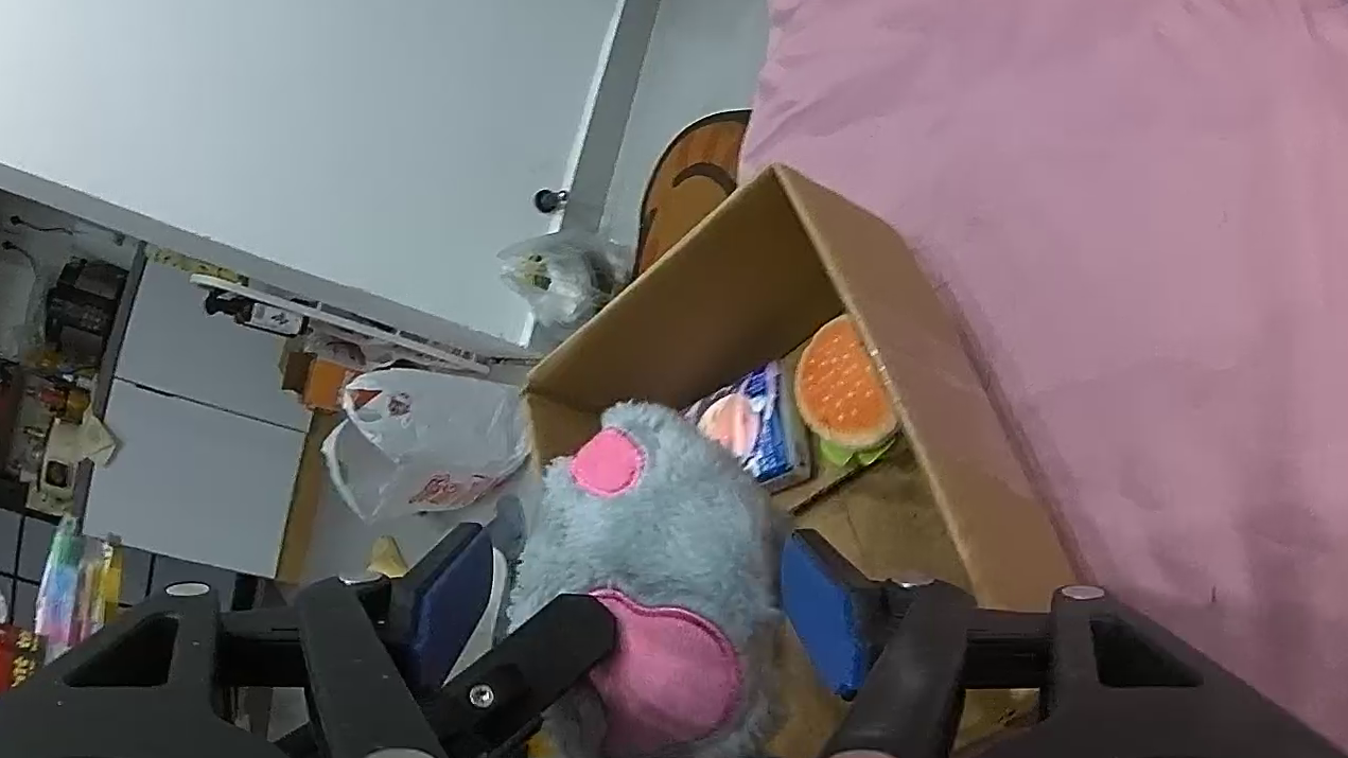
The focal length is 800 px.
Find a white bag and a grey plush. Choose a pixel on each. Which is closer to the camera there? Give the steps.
White bag: pixel (418, 444), depth ~ 121.0 cm
Grey plush: pixel (695, 534), depth ~ 18.1 cm
Comparison: 18.1 < 121.0
Closer: grey plush
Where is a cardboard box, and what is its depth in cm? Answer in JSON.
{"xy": [789, 258], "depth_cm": 29.8}
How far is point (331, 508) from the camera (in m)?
2.15
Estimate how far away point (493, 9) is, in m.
1.29
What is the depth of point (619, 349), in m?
0.33
